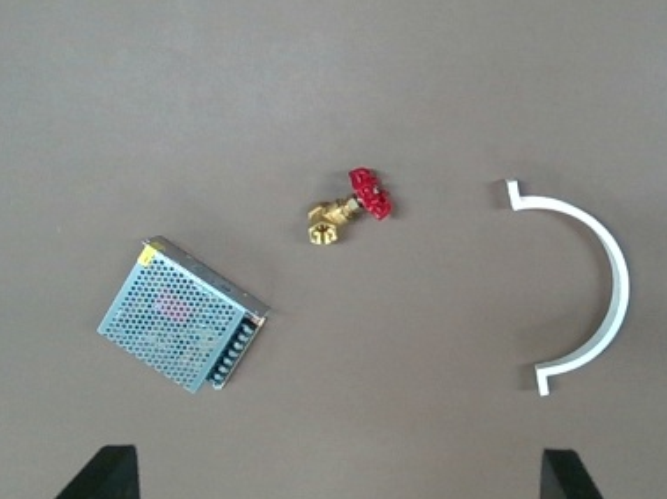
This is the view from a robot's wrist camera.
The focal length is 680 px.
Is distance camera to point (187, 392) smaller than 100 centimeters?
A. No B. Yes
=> B. Yes
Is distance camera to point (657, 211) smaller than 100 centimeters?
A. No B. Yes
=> B. Yes
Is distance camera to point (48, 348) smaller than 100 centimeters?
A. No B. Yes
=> B. Yes
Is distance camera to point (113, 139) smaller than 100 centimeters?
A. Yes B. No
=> A. Yes
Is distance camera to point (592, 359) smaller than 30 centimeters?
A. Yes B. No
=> B. No
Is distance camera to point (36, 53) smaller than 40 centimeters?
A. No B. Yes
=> A. No
